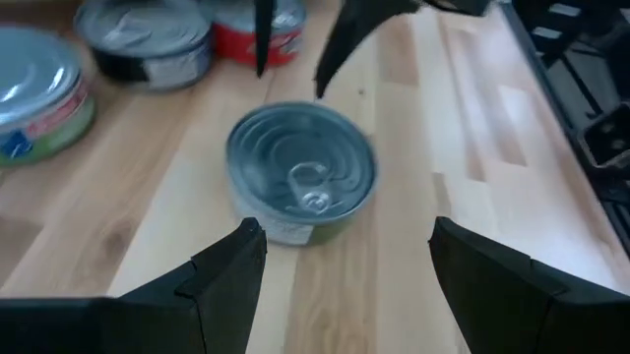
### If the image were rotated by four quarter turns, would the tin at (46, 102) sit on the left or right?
left

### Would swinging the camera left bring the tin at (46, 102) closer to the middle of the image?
yes

